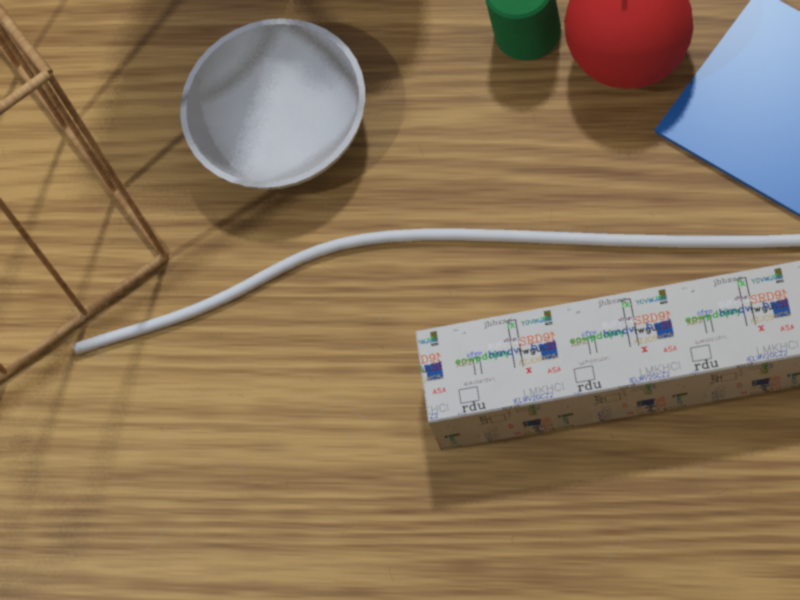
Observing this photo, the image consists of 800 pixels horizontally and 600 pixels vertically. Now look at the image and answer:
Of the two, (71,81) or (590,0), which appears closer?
(590,0)

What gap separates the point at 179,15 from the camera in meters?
1.18

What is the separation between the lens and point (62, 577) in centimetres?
107.2

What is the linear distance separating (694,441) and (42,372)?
12.45 inches

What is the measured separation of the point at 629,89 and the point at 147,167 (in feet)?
0.80

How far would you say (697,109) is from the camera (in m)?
1.11

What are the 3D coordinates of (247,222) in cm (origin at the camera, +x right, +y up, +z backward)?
(-7.5, 3.8, -112.7)

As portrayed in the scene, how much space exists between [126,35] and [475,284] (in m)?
0.23

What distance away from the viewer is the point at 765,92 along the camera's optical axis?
110.5cm

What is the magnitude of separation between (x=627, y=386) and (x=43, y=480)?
28.4 centimetres

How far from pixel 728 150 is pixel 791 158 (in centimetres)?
3.0

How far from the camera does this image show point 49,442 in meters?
1.10

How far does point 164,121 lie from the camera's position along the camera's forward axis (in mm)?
1155

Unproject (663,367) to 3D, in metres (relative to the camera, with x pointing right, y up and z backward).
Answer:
(0.117, -0.030, -1.022)

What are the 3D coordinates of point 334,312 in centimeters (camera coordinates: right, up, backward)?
(-3.1, -0.6, -110.1)

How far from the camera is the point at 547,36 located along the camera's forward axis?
1.12 metres

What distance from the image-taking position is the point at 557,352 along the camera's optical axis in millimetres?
1032

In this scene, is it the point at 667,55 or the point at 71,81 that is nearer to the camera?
the point at 667,55

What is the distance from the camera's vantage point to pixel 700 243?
1079mm

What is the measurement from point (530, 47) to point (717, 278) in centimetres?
16.5
